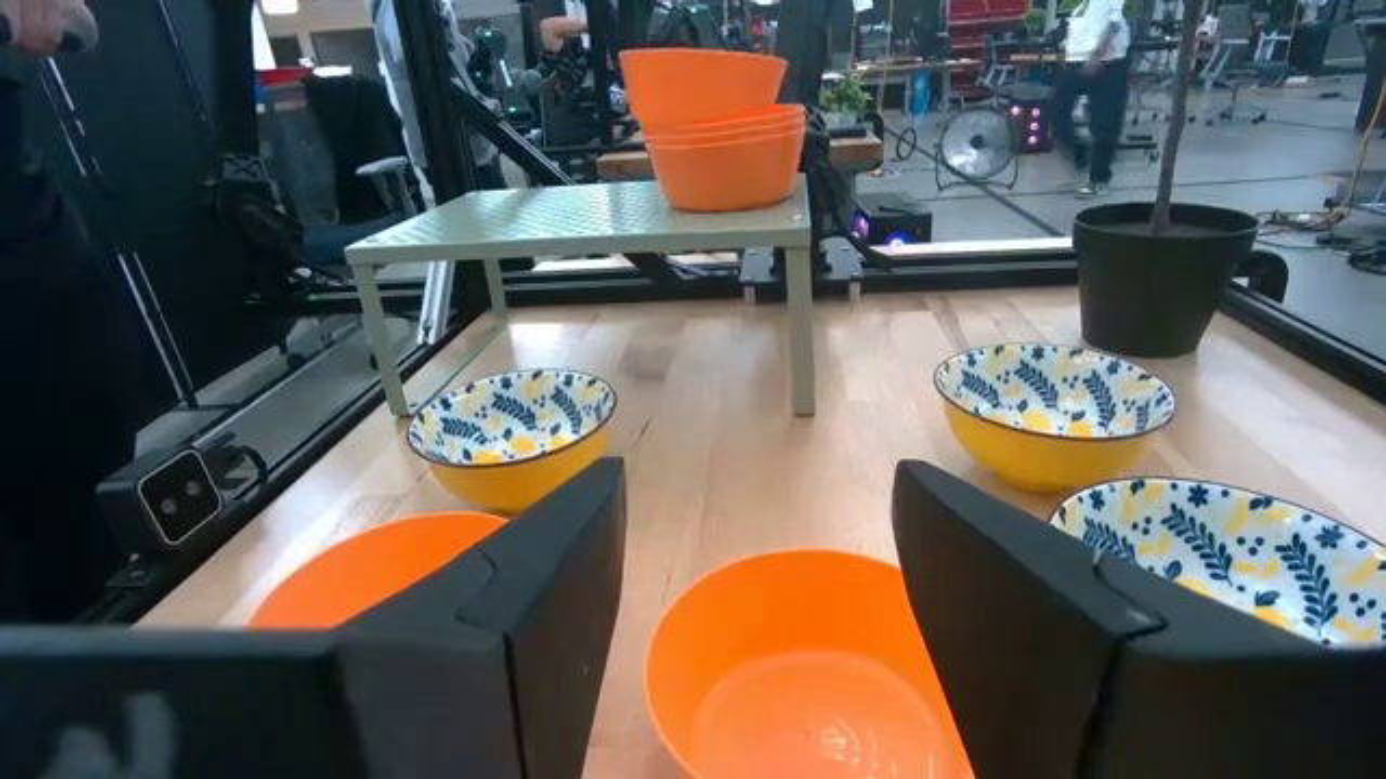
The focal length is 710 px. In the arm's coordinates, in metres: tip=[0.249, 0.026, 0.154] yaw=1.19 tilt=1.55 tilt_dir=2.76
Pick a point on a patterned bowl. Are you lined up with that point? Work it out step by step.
Patterned bowl: at (1252, 550)
Where the gripper would land, going straight down: below the picture
Error right in the picture ≈ 0.211 m
Error up in the picture ≈ 0.144 m
Picture right, in the arm's axes = (cos(yaw), sin(yaw)) = (cos(1.19), sin(1.19)) = (0.372, 0.928)
Picture up, in the arm's axes = (-sin(yaw), cos(yaw)) = (-0.928, 0.372)
Move = error right * picture right + error up * picture up = 0.211 * (0.372, 0.928) + 0.144 * (-0.928, 0.372) = (-0.055, 0.249) m
New position = tip + move = (0.249, 0.026) + (-0.055, 0.249) = (0.194, 0.275) m
Distance to move = sqrt((-0.055)^2 + 0.249^2) = 0.255 m
Lined up (within 0.02 m)? 0.255 >= 0.02, so no
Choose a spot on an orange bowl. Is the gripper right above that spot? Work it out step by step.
Orange bowl: at (791, 682)
Where the gripper would land, going straight down: below the picture
Error right in the picture ≈ 0.019 m
Error up in the picture ≈ 0.121 m
Picture right, in the arm's axes = (cos(yaw), sin(yaw)) = (cos(1.19), sin(1.19)) = (0.372, 0.928)
Picture up, in the arm's axes = (-sin(yaw), cos(yaw)) = (-0.928, 0.372)
Move = error right * picture right + error up * picture up = 0.019 * (0.372, 0.928) + 0.121 * (-0.928, 0.372) = (-0.105, 0.063) m
New position = tip + move = (0.249, 0.026) + (-0.105, 0.063) = (0.144, 0.089) m
Distance to move = sqrt((-0.105)^2 + 0.063^2) = 0.122 m
Lined up (within 0.02 m)? 0.122 >= 0.02, so no
